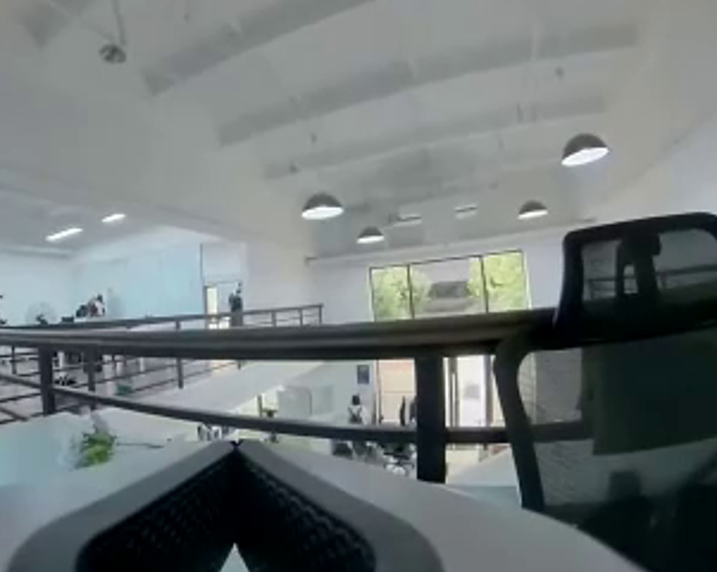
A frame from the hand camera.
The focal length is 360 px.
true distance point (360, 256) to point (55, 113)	4.9 metres
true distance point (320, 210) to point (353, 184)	1.8 metres
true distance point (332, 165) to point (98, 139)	3.1 metres
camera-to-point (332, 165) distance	4.9 metres
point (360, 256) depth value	6.2 metres
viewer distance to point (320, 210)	4.1 metres
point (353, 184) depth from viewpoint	5.6 metres
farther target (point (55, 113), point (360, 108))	point (360, 108)
